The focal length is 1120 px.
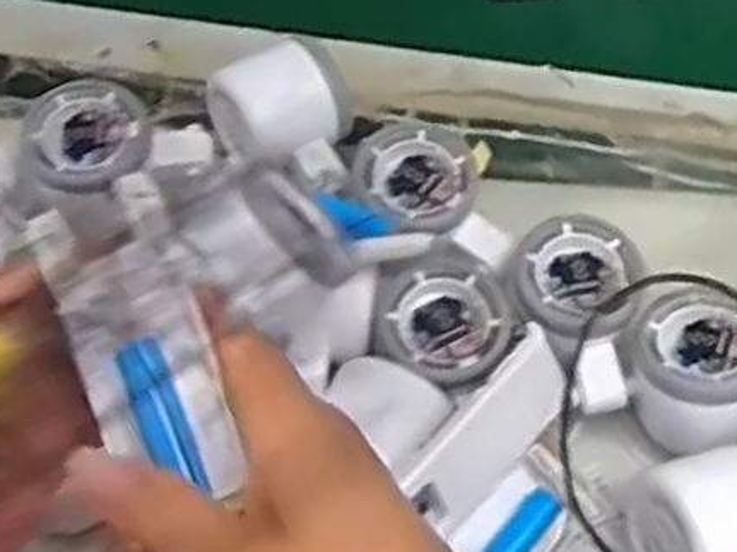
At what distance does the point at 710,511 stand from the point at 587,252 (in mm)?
124

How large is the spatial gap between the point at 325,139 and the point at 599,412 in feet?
0.62

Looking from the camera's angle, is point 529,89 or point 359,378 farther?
point 529,89

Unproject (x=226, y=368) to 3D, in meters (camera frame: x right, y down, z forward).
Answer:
(-0.042, 0.027, 0.332)

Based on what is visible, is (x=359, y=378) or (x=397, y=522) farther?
(x=359, y=378)

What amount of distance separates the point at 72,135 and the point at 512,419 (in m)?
0.24

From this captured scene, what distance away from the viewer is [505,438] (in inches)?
18.22

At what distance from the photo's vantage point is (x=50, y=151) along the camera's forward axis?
499mm

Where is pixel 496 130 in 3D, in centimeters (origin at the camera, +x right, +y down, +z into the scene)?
(6.7, -7.6, 58.2)

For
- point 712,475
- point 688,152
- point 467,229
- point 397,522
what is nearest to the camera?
point 397,522

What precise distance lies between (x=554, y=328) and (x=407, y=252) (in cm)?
7.2

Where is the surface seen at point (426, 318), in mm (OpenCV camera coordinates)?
(25, 18, 482)

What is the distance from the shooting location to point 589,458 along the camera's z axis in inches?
19.63

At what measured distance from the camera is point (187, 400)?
1.064ft

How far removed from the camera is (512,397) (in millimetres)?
459

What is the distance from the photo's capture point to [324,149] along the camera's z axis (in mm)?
549

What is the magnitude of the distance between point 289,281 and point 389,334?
0.175ft

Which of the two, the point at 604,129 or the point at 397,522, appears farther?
the point at 604,129

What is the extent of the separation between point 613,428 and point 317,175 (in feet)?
0.59

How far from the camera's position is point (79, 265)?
343 mm

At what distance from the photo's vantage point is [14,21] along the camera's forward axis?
2.016 feet

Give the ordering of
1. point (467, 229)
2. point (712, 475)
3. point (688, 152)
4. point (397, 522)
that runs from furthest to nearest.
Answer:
point (688, 152) → point (467, 229) → point (712, 475) → point (397, 522)

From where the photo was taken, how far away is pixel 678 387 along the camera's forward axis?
46.1 cm
